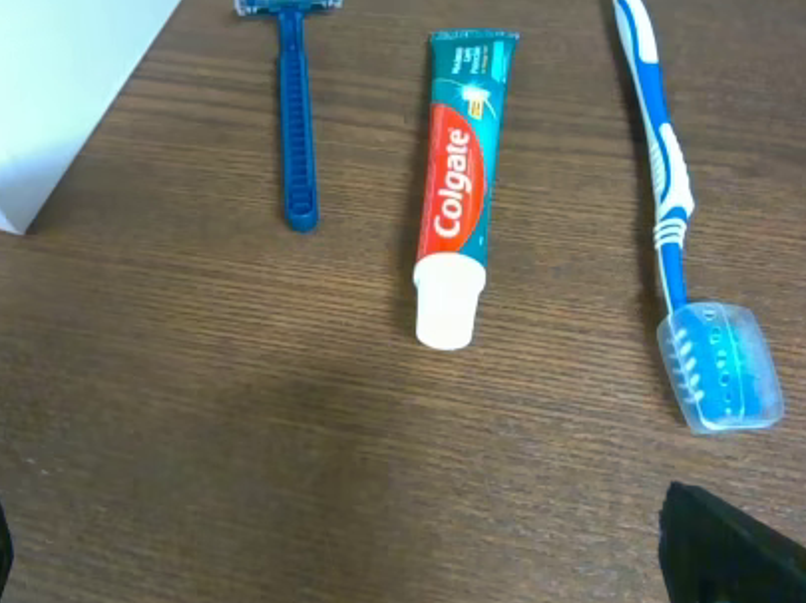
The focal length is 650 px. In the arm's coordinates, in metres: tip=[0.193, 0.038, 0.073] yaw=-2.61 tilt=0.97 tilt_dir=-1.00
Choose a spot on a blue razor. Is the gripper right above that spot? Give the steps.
Blue razor: at (287, 2)
Spot straight below the gripper: (336, 589)
Gap right in the picture ≈ -0.019 m
Gap up in the picture ≈ 0.230 m
Picture right, in the arm's axes = (cos(yaw), sin(yaw)) = (cos(-2.61), sin(-2.61)) = (-0.862, -0.507)
Picture up, in the arm's axes = (-sin(yaw), cos(yaw)) = (0.507, -0.862)
Move = gap right * picture right + gap up * picture up = -0.019 * (-0.862, -0.507) + 0.230 * (0.507, -0.862) = (0.133, -0.189) m
Goal = tip + move = (0.193, 0.038) + (0.133, -0.189) = (0.326, -0.151) m
Length of the move = sqrt(0.133^2 + (-0.189)^2) = 0.231 m
Lined up (within 0.02 m)? 0.231 >= 0.02, so no
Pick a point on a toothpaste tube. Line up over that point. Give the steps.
Toothpaste tube: at (472, 52)
Spot straight below the gripper: (336, 589)
Gap right in the picture ≈ 0.055 m
Gap up in the picture ≈ 0.188 m
Picture right, in the arm's axes = (cos(yaw), sin(yaw)) = (cos(-2.61), sin(-2.61)) = (-0.862, -0.507)
Picture up, in the arm's axes = (-sin(yaw), cos(yaw)) = (0.507, -0.862)
Move = gap right * picture right + gap up * picture up = 0.055 * (-0.862, -0.507) + 0.188 * (0.507, -0.862) = (0.048, -0.190) m
Goal = tip + move = (0.193, 0.038) + (0.048, -0.190) = (0.241, -0.152) m
Length of the move = sqrt(0.048^2 + (-0.190)^2) = 0.196 m
Lined up already (within 0.02 m)? 0.196 >= 0.02, so no
